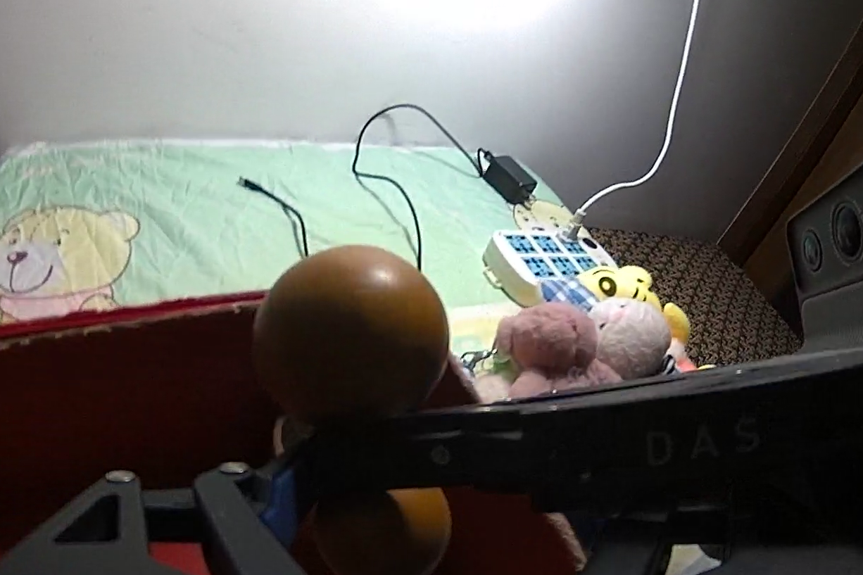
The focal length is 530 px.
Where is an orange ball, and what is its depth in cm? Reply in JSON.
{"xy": [353, 329], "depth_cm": 11.6}
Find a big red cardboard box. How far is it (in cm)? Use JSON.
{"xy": [157, 395], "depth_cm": 24.6}
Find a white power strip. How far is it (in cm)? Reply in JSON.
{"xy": [521, 259], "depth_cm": 54.1}
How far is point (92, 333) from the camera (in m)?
0.196
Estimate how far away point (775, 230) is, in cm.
135.7
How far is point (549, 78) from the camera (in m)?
0.722
